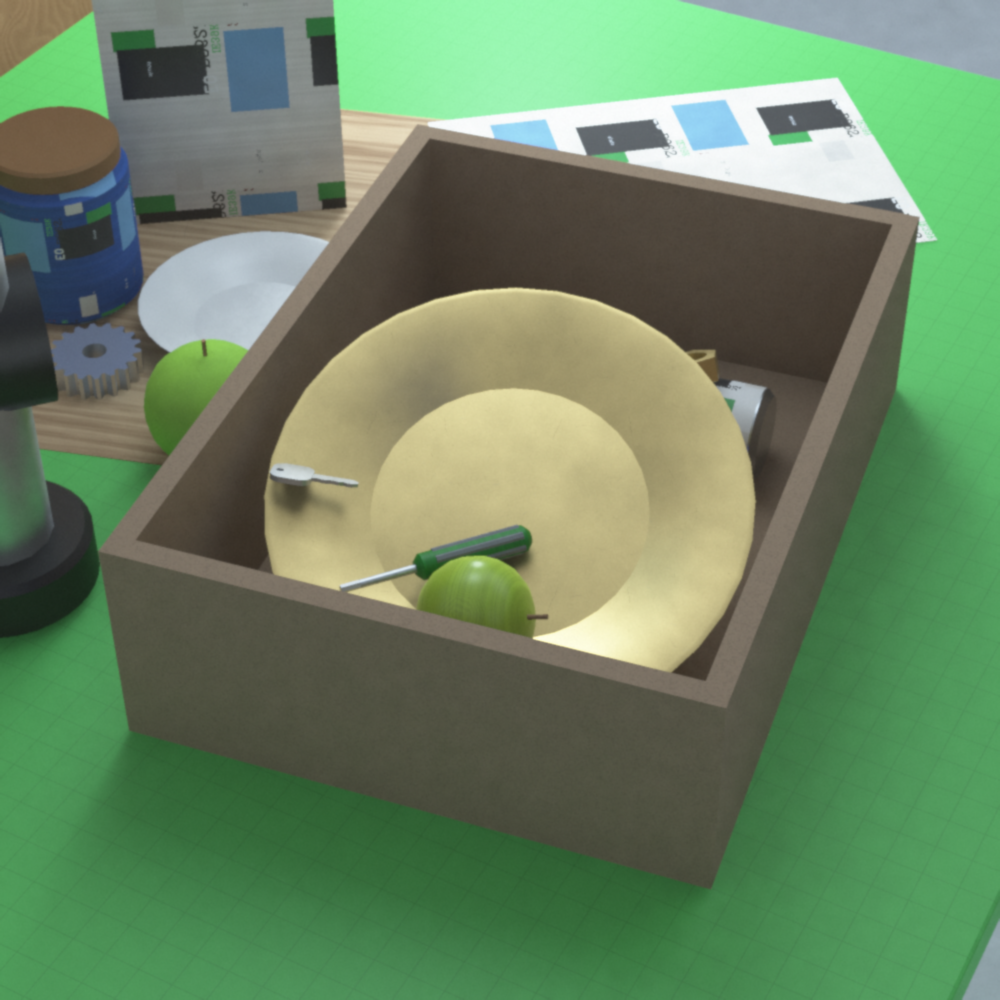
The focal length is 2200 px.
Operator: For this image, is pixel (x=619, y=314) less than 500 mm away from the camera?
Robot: No.
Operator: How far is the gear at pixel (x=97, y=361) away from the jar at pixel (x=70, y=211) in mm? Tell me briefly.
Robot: Between the gear at pixel (x=97, y=361) and the jar at pixel (x=70, y=211), the distance is 89 mm.
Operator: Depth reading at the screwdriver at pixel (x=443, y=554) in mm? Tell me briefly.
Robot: Seen from the camera, the screwdriver at pixel (x=443, y=554) lies at a depth of 1080 mm.
